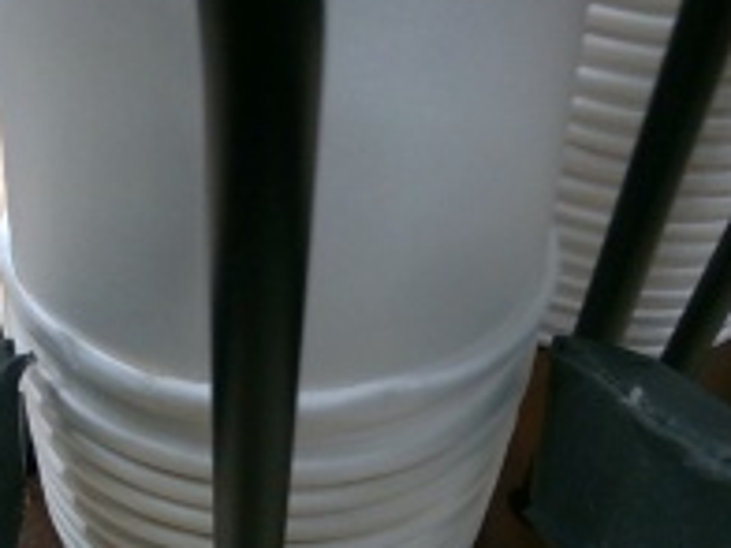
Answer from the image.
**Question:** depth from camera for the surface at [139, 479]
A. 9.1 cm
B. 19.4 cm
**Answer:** A. 9.1 cm

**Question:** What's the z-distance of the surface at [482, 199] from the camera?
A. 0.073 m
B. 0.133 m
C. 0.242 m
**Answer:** A. 0.073 m

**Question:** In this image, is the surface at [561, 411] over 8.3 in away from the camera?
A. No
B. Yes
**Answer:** A. No

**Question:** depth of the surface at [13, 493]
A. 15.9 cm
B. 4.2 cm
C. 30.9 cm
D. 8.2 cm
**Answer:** D. 8.2 cm

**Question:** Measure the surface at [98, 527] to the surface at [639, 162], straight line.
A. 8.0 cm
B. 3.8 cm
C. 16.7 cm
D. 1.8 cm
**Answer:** A. 8.0 cm

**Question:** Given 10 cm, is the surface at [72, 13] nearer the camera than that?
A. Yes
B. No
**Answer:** A. Yes

